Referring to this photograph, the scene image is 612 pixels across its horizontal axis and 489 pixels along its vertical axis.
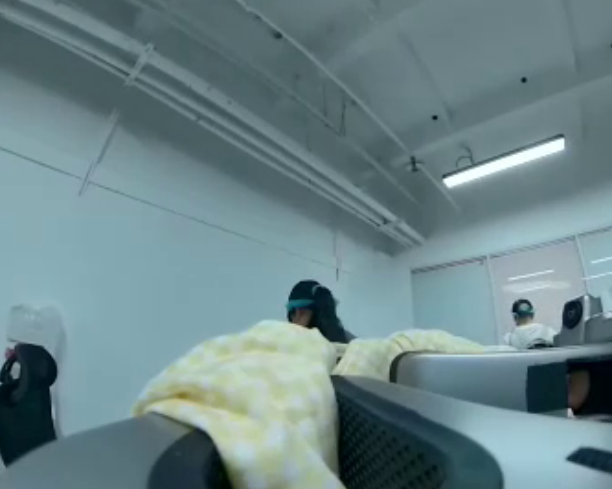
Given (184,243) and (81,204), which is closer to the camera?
(81,204)

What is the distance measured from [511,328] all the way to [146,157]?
12.347 feet

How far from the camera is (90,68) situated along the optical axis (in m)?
1.441

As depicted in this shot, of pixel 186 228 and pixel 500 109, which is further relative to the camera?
pixel 500 109

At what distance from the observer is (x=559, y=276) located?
2340 mm

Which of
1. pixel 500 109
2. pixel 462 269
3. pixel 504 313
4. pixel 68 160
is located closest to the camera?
pixel 68 160

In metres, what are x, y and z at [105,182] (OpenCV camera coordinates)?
(-1.221, -0.373, 1.460)

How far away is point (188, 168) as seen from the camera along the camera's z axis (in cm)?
191.9

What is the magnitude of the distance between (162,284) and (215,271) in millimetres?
395

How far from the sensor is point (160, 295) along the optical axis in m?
1.585

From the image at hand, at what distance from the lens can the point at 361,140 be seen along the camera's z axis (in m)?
3.205

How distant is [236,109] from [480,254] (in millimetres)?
3064

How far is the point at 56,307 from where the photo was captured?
1.125 meters

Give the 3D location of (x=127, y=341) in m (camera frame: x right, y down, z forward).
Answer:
(-1.010, 0.550, 1.375)

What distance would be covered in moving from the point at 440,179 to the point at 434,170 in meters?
0.192

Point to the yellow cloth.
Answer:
(261,420)

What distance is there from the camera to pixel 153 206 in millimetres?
1668

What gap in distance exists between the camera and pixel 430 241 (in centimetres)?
352.9
